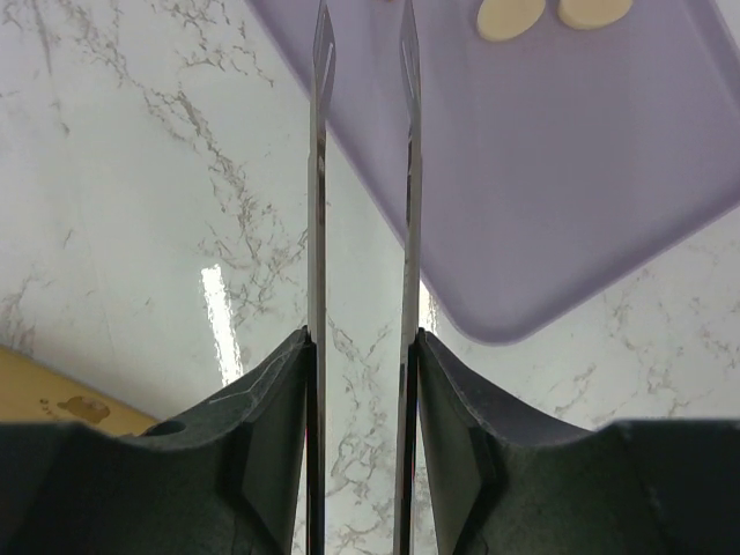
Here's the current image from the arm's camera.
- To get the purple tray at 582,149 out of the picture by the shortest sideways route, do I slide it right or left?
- right
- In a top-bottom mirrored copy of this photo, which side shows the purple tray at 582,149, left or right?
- right
